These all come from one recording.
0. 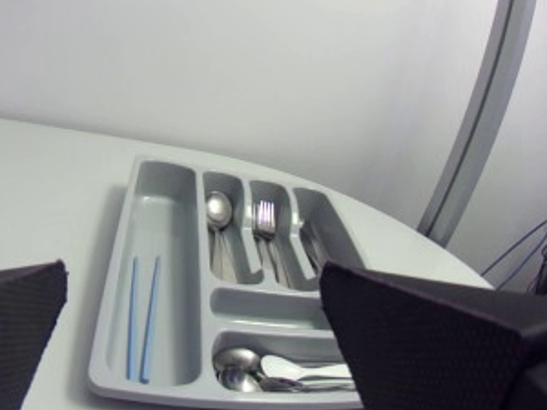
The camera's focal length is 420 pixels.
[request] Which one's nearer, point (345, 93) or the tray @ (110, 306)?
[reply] tray @ (110, 306)
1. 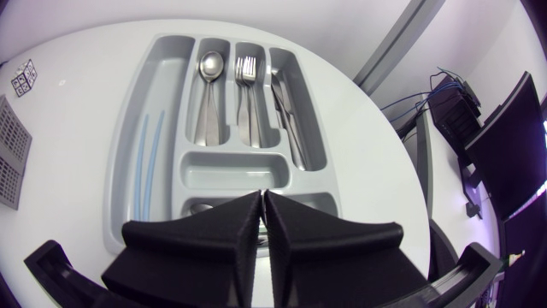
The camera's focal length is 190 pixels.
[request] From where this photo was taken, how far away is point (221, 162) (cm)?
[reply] 23.2
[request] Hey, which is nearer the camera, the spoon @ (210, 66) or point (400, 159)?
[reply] spoon @ (210, 66)
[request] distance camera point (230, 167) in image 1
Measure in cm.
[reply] 24.1
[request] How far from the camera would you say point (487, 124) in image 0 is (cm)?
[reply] 63.6
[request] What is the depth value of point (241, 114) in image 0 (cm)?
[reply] 79.0
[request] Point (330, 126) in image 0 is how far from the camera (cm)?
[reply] 85.3
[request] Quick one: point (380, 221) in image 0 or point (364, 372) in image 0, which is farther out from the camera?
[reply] point (380, 221) in image 0
